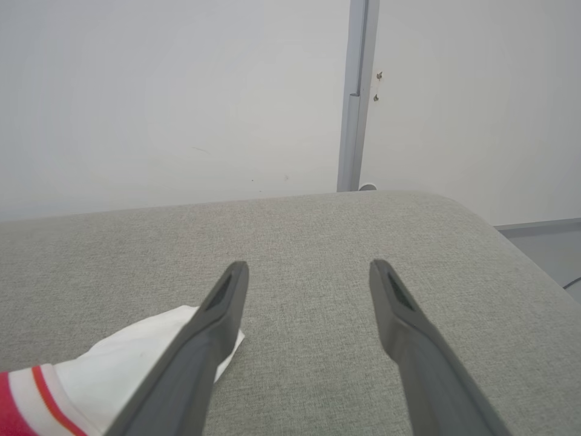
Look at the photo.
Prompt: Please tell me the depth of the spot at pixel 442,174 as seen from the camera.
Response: Approximately 66.6 centimeters

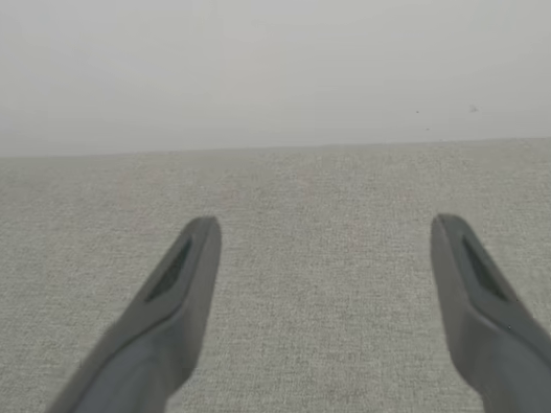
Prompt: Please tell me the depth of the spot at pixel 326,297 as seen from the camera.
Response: Approximately 28.8 centimeters

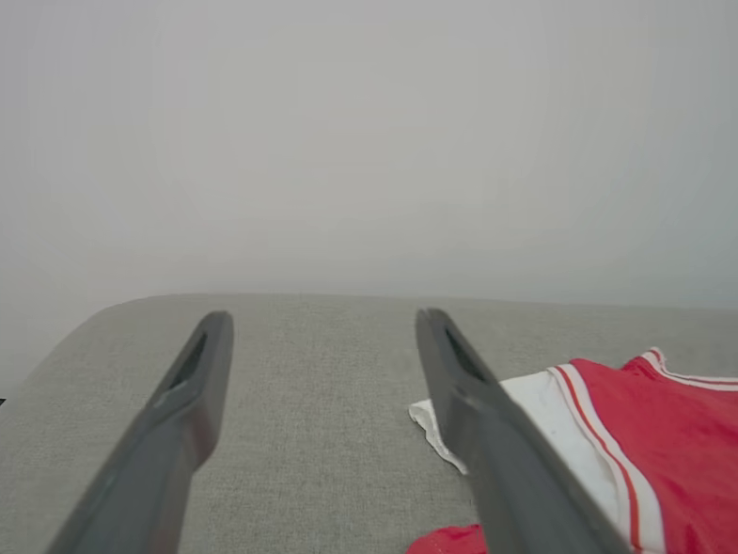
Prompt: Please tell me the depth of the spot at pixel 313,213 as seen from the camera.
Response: Approximately 58.7 centimeters

